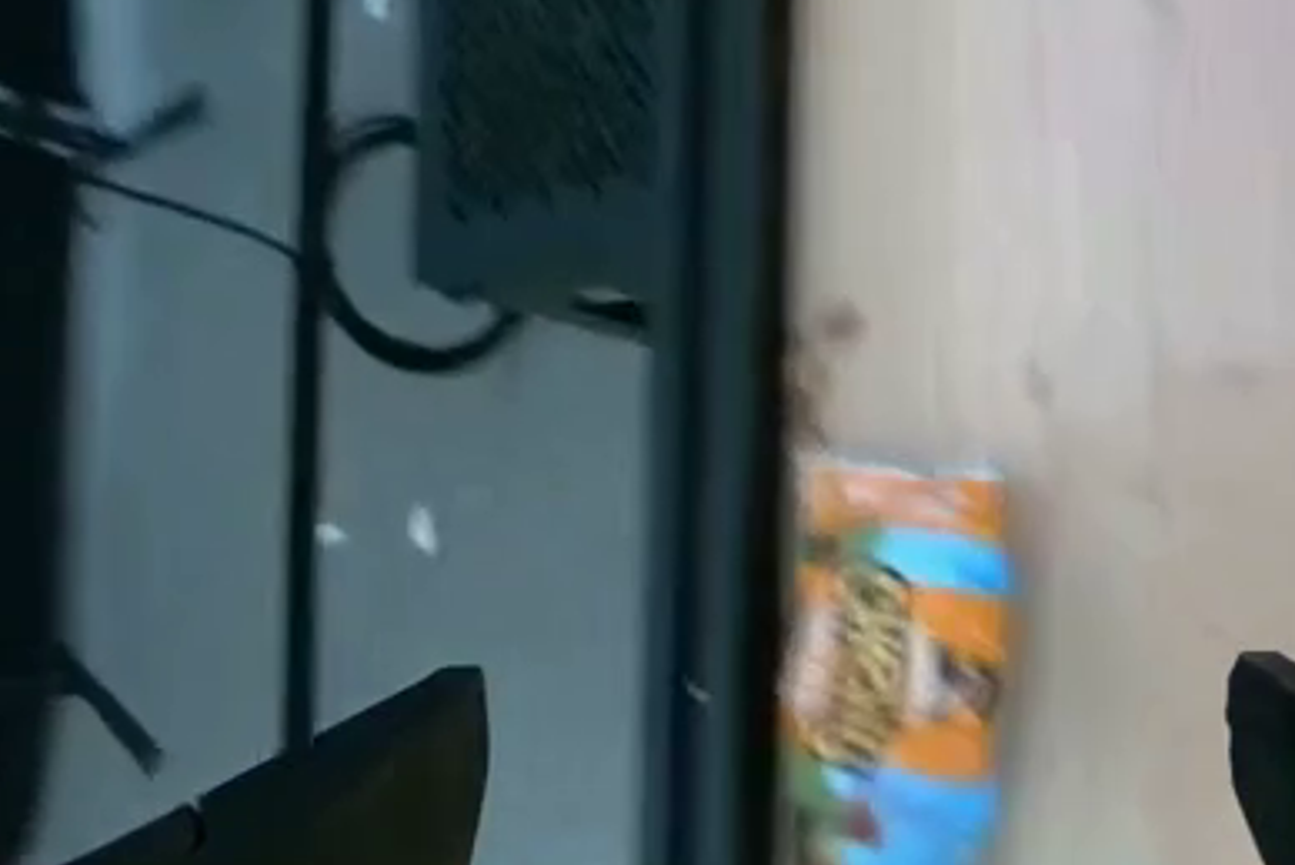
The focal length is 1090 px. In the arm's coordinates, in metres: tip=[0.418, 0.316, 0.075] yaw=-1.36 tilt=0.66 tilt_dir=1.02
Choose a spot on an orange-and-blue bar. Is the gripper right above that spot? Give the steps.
Orange-and-blue bar: at (892, 696)
Spot straight below the gripper: (1018, 663)
Offset right in the picture ≈ -0.017 m
Offset up in the picture ≈ -0.004 m
Picture right, in the arm's axes = (cos(yaw), sin(yaw)) = (cos(-1.36), sin(-1.36)) = (0.209, -0.978)
Picture up, in the arm's axes = (-sin(yaw), cos(yaw)) = (0.978, 0.209)
Move = offset right * picture right + offset up * picture up = -0.017 * (0.209, -0.978) + (-0.004) * (0.978, 0.209) = (-0.007, 0.016) m
Goal = tip + move = (0.418, 0.316) + (-0.007, 0.016) = (0.411, 0.332) m
Distance to move = sqrt((-0.007)^2 + 0.016^2) = 0.017 m
Lined up (within 0.02 m)? 0.017 < 0.02, so yes
